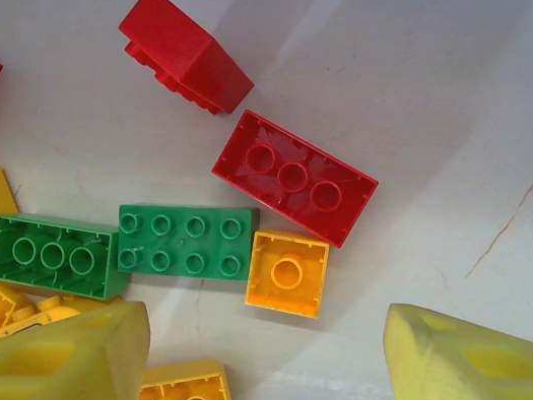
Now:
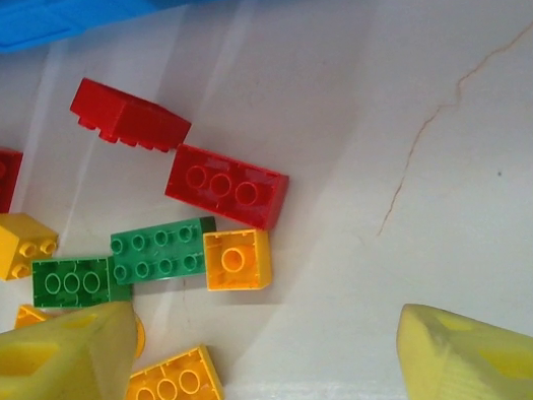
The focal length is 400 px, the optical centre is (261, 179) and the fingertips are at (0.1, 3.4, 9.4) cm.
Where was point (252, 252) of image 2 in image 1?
[316, 270]
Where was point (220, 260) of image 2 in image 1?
[270, 270]
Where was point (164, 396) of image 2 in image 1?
out of view
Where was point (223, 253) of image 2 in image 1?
[276, 262]
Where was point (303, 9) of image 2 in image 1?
out of view
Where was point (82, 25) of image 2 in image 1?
out of view
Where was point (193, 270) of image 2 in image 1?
[232, 276]
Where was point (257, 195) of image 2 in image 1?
[340, 201]
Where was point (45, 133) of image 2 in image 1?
[40, 46]
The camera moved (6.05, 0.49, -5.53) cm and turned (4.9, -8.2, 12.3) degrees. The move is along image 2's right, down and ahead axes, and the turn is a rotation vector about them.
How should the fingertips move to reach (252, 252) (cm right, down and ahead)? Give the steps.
In image 1: (316, 270)
Lens distortion: small
With the camera's turn undone = (316, 270) rotated by (-4.9, 8.2, -12.3) degrees = (401, 289)
Parallax in x = 401 - 252 = 149 px
Pixels from centre = 401 - 261 = 140 px
Depth = (focal length · move right - pixels from centre · move ahead) / parallax = (400 · 6.05 - 140 · (-5.53)) / 149 = (2420 - (-774.2)) / 149 = 3194.2 / 149 = 21.4 cm
Right of the camera = (x - centre x) · depth / focal length = (252 - 261) · 21.4 / 400 = -0.5 cm
Down from the camera = (y - centre y) · depth / focal length = (252 - 179) · 21.4 / 400 = 3.9 cm
From the fingertips = (right, down, depth) - fingertips = (-0.5, 3.9, 21.4) - (0.1, 3.4, 9.4) = (-0.6, 0.5, 12.0) cm
Between the fingers? no
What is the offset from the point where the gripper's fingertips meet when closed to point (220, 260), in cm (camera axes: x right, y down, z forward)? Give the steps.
In image 1: (270, 270)
Lens distortion: small
With the camera's turn undone = (270, 270) rotated by (-4.9, 8.2, -12.3) degrees = (352, 298)
Parallax in x = 352 - 220 = 132 px
Pixels from centre = 352 - 261 = 91 px
Depth = (focal length · move right - pixels from centre · move ahead) / parallax = (400 · 6.05 - 91 · (-5.53)) / 132 = (2420 - (-503.23)) / 132 = 2923.23 / 132 = 22.1 cm
Right of the camera = (x - centre x) · depth / focal length = (220 - 261) · 22.1 / 400 = -2.3 cm
Down from the camera = (y - centre y) · depth / focal length = (260 - 179) · 22.1 / 400 = 4.5 cm
From the fingertips = (right, down, depth) - fingertips = (-2.3, 4.5, 22.1) - (0.1, 3.4, 9.4) = (-2.4, 1.1, 12.7) cm
Between the fingers? no
